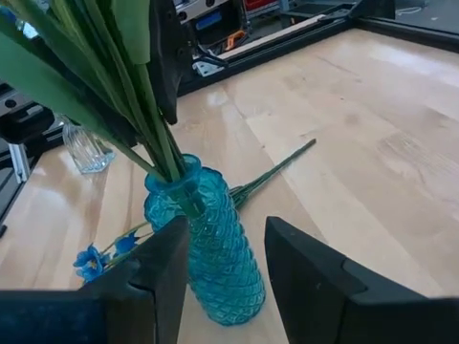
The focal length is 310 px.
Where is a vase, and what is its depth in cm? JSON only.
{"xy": [91, 154], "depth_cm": 51.3}
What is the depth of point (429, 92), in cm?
37.4
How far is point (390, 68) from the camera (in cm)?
45.1
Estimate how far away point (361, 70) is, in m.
0.477
